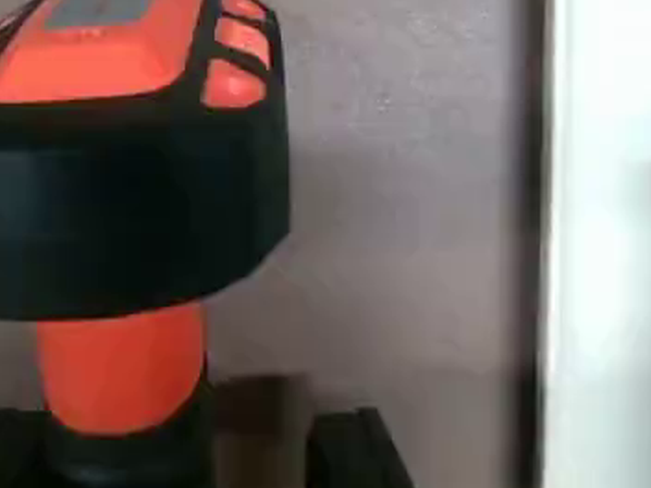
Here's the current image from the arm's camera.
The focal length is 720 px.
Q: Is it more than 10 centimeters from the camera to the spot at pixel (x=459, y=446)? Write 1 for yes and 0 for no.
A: 1
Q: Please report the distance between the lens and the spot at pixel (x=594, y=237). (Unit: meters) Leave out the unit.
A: 0.200
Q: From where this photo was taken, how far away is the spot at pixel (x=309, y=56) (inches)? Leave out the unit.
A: 7.4
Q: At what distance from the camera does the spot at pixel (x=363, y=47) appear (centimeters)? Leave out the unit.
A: 18.9
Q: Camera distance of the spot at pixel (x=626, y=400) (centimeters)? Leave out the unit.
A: 20.7
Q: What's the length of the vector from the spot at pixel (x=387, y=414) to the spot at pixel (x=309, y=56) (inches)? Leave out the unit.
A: 4.0
